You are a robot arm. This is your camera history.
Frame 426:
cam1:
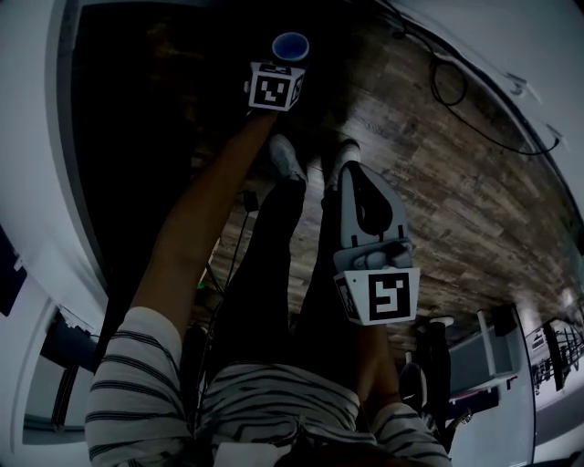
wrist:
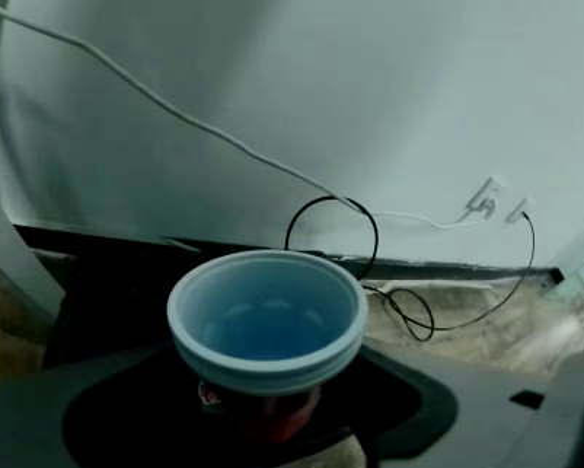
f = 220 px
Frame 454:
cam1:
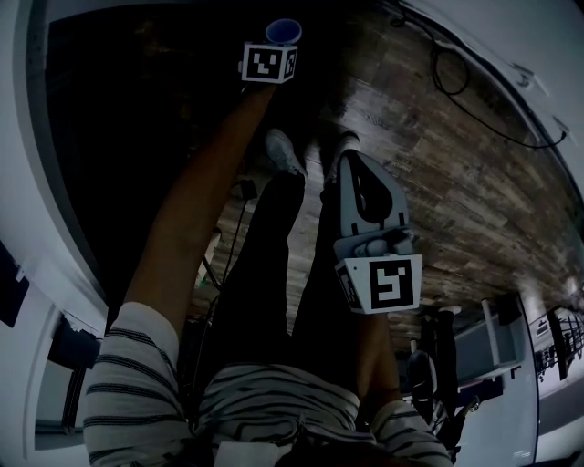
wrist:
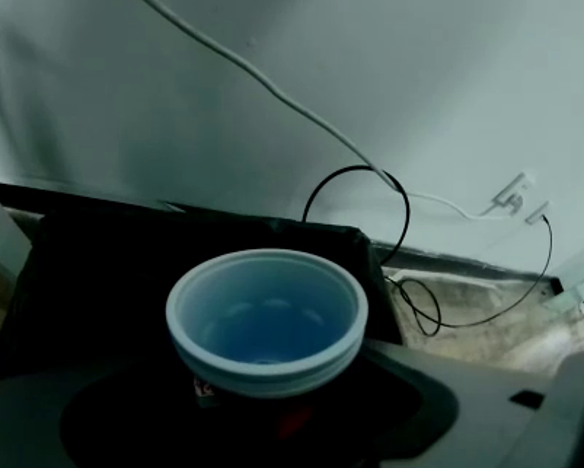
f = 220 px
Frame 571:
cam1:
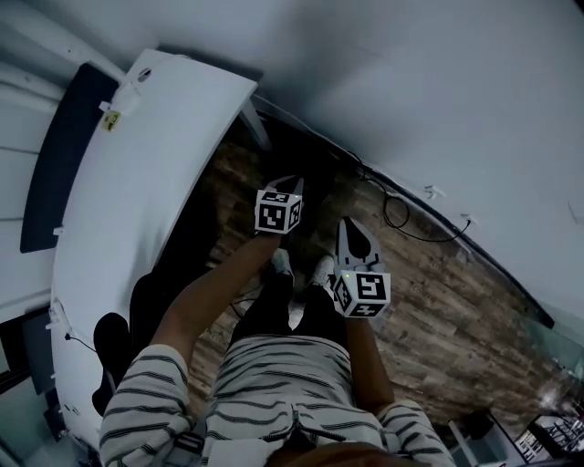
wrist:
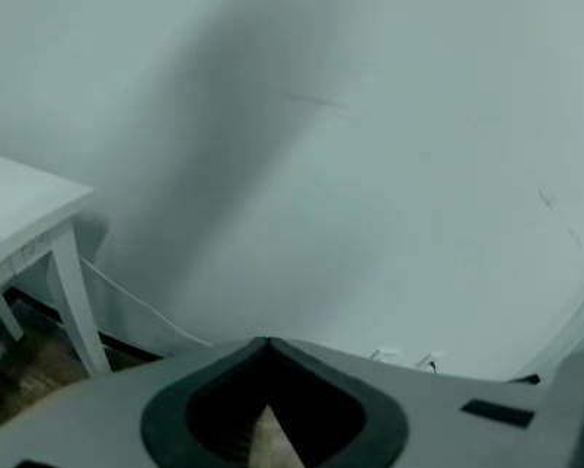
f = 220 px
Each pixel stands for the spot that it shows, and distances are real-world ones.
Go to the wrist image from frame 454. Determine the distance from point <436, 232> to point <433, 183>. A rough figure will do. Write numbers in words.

One hundred ninety-three millimetres.

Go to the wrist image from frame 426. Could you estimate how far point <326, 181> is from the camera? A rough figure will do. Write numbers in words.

Three hundred sixty-four millimetres.

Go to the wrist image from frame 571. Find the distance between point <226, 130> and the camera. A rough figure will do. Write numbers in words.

Three hundred forty-two millimetres.

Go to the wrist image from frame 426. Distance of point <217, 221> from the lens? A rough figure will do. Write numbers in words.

Three hundred ninety-five millimetres.

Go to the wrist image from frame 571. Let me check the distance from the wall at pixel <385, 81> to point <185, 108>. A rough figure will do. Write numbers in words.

Three hundred thirty-nine millimetres.

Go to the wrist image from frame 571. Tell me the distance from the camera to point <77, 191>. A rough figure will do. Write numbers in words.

Two hundred forty-one millimetres.

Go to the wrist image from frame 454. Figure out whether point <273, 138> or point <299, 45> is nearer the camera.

Point <299, 45>.

